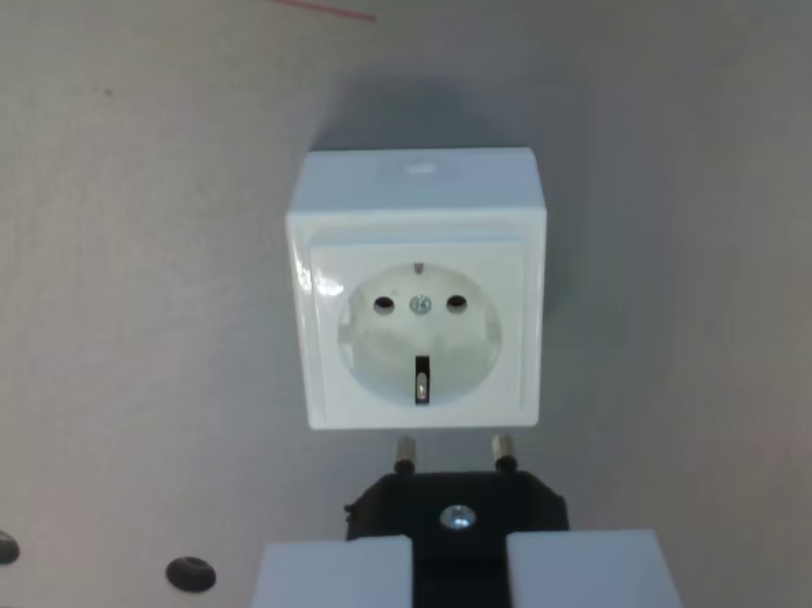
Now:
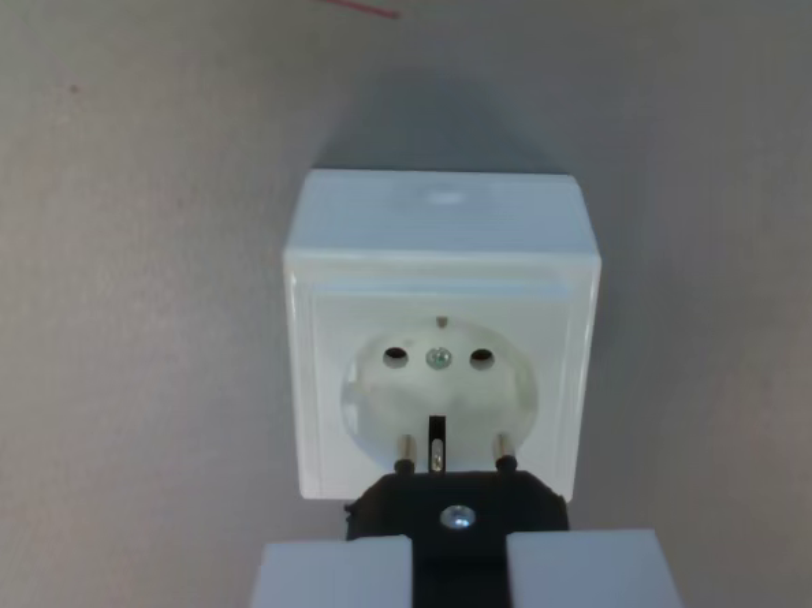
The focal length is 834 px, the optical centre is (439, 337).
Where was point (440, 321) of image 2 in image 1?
[417, 267]
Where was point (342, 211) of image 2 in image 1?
[334, 183]
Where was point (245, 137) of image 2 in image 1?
[251, 128]
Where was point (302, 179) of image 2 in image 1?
[301, 160]
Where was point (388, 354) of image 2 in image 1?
[378, 303]
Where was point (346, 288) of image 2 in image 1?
[338, 243]
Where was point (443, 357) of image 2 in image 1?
[424, 304]
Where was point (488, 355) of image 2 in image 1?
[462, 301]
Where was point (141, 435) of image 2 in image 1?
[171, 394]
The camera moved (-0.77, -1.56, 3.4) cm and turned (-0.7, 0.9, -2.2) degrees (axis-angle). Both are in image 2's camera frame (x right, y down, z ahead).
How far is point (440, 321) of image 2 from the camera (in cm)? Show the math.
Match in image 1: (417, 267)
Lens distortion: small
With the camera's turn undone = (417, 267) rotated by (0.7, -0.9, 2.2) degrees = (407, 256)
Shift in y = 256 − 321 = -65 px
Pixels from centre = 256 − 337 = -81 px
Depth = (focal length × move down − pixels from centre × move ahead) ÷ shift = (834 × (-1.56) − (-81) × 3.4) ÷ (-65) = (-1301.04 − (-275.4)) ÷ (-65) = -1025.64 ÷ (-65) = 15.8 cm
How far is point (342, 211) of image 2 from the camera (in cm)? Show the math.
Match in image 1: (334, 183)
Lens distortion: small
With the camera's turn undone = (334, 183) rotated by (0.7, -0.9, 2.2) degrees = (327, 168)
Shift in y = 168 − 211 = -43 px
Pixels from centre = 168 − 337 = -169 px
Depth = (focal length × move down − pixels from centre × move ahead) ÷ shift = (834 × (-1.56) − (-169) × 3.4) ÷ (-43) = (-1301.04 − (-574.6)) ÷ (-43) = -726.44 ÷ (-43) = 16.9 cm
